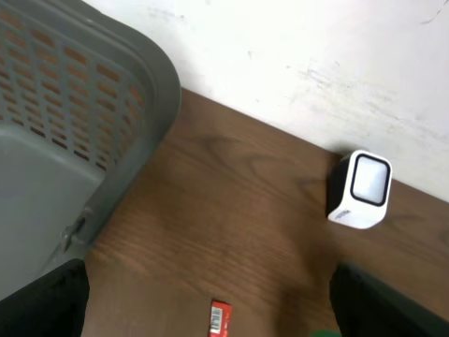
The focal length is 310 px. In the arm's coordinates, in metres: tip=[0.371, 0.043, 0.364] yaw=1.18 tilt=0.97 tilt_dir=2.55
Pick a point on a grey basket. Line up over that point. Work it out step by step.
Grey basket: pixel (43, 88)
Where the gripper would land: (127, 315)
Error right in the image ≈ -0.142 m
Error up in the image ≈ 0.244 m
Image right, in the arm's axes = (cos(yaw), sin(yaw)) = (cos(1.18), sin(1.18)) = (0.381, 0.925)
Image up, in the arm's axes = (-sin(yaw), cos(yaw)) = (-0.925, 0.381)
Move = error right × image right + error up × image up = -0.142 × (0.381, 0.925) + 0.244 × (-0.925, 0.381) = (-0.280, -0.038) m
Goal = tip + move = (0.371, 0.043) + (-0.280, -0.038) = (0.091, 0.005) m
Length of the move = √((-0.280)² + (-0.038)²) = 0.283 m
Lined up before moving (within 0.02 m)? 0.283 ≥ 0.02, so no
